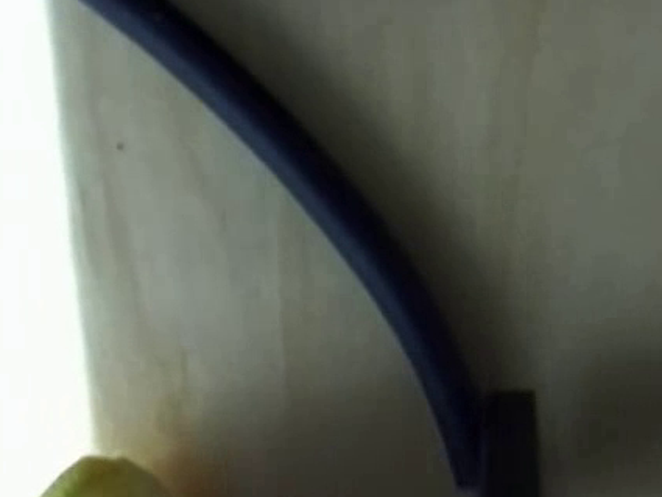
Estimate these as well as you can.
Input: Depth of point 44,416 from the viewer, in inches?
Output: The camera is separated from point 44,416 by 6.9 inches.
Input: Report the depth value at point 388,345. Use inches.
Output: Point 388,345 has a depth from the camera of 6.8 inches.
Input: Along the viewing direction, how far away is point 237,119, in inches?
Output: Measured from the camera, point 237,119 is 6.5 inches away.
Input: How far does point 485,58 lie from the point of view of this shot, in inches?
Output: Relative to the camera, point 485,58 sits at a depth of 6.7 inches.
